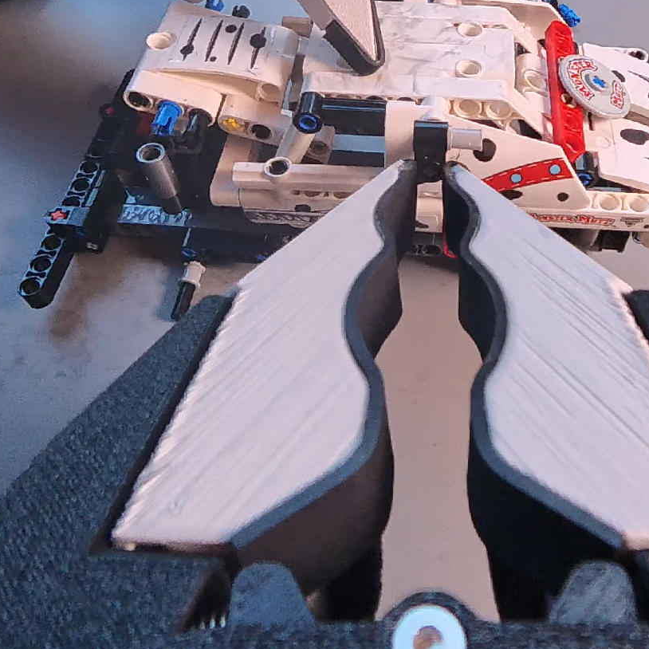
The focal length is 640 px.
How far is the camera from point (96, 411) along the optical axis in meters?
0.085

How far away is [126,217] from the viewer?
0.742 feet

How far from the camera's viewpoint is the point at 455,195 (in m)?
0.117

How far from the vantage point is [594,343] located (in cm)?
8.3

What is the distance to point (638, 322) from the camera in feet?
0.277

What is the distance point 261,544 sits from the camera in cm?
6.9

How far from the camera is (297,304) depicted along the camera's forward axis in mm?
96

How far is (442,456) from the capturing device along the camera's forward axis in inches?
7.87

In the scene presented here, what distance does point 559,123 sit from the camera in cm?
15.5
